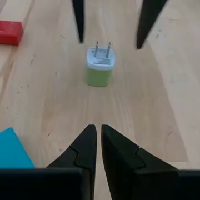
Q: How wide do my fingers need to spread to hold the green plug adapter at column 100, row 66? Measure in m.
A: Roughly 0.029 meters
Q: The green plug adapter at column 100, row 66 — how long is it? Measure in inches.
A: Roughly 1.8 inches
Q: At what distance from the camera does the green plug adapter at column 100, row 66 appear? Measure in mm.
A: Roughly 189 millimeters
